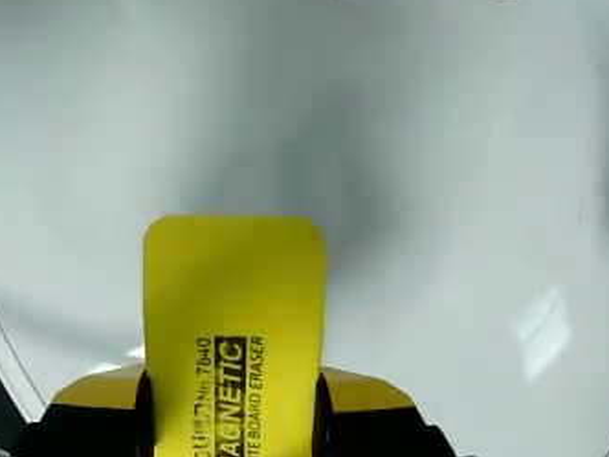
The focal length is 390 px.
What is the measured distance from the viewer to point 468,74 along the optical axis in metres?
0.196

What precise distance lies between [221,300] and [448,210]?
0.140 meters

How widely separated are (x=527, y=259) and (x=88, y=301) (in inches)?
9.31

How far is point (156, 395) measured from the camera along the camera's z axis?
0.085 metres

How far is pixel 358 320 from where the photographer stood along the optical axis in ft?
0.592

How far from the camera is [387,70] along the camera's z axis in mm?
185

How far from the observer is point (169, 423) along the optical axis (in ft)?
0.280

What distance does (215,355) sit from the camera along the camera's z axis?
0.090 m

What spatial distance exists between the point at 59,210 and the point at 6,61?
8.9cm

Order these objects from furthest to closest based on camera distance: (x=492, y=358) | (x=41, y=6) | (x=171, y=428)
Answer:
(x=492, y=358), (x=41, y=6), (x=171, y=428)

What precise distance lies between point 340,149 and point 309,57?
0.157ft

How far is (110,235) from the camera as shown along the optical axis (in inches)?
6.15

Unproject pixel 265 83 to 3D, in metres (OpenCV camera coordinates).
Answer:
(-0.017, -0.067, 0.171)

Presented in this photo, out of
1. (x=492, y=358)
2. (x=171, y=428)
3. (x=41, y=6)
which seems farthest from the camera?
(x=492, y=358)

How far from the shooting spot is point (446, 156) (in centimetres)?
19.1

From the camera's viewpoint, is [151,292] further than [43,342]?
No

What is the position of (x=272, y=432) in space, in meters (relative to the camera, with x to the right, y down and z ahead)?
(-0.006, 0.052, 0.089)

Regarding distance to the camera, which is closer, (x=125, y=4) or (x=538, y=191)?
(x=125, y=4)

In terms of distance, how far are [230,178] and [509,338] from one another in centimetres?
18.2

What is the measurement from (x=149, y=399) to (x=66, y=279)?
3.90 inches

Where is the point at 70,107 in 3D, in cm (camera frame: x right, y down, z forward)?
(-10.8, -5.7, 15.1)

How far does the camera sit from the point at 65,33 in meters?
0.150
